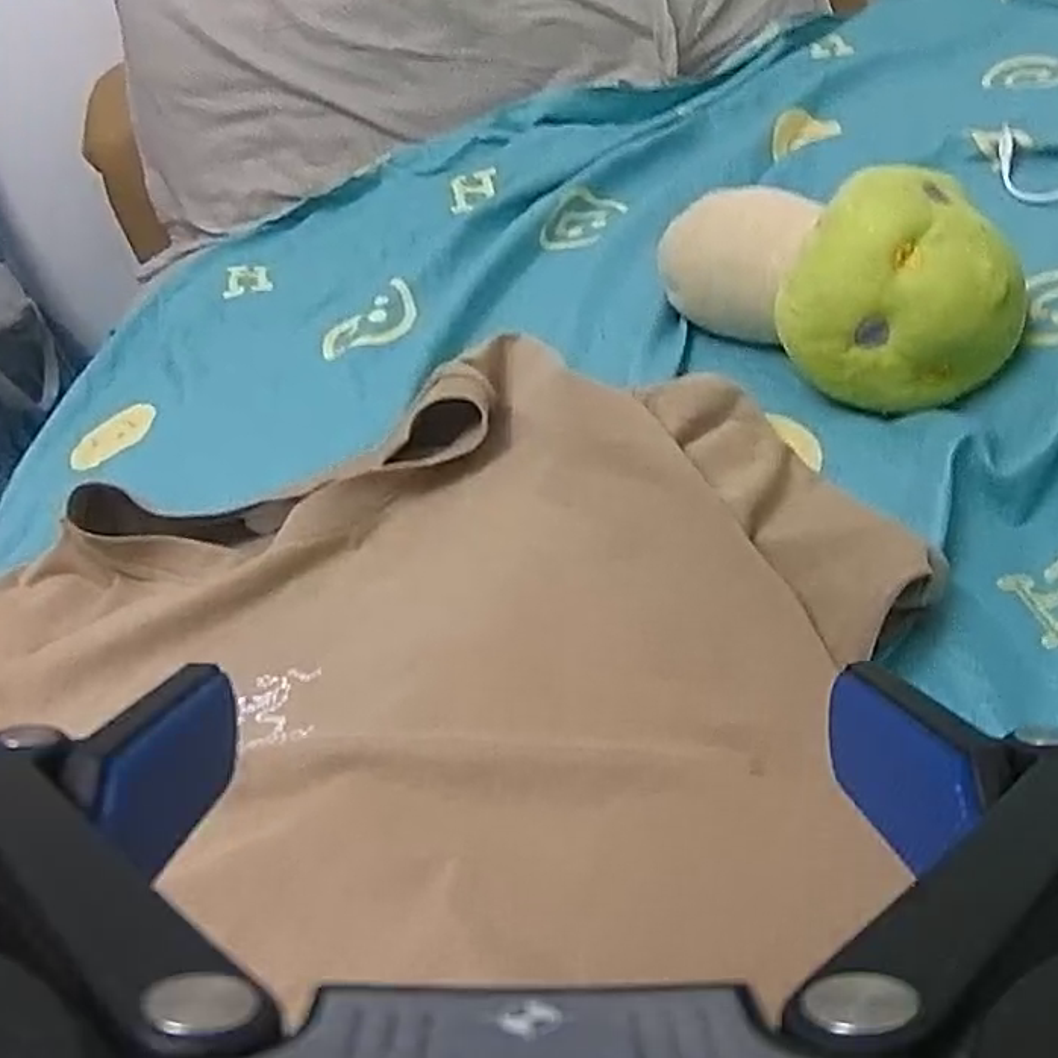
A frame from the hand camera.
For the plush toy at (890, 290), the stationary target, which direction must the grey pillow at (308, 23) be moved horizontally in the image?
=> Right.
Quick one: is the tan garment at (535, 652) closer to the lens than the grey pillow at (308, 23), or farther?
=> Closer.
Is the tan garment at (535, 652) sitting left or right of the plush toy in the photo?
=> Left.
Is the plush toy too wide to go between the gripper's fingers at their full opening of 20 cm?
=> No.
